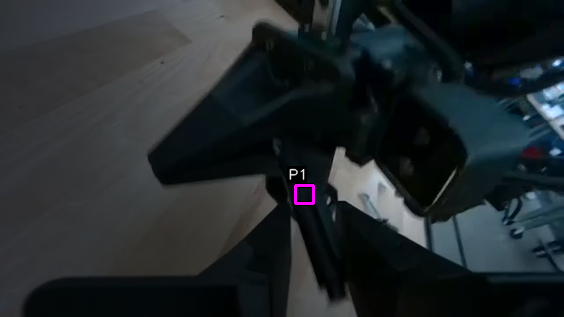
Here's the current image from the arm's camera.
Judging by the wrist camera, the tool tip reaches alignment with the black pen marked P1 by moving up.
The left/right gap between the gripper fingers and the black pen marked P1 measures 0.3 centimeters left.
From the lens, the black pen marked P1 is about 9.9 centimeters away.
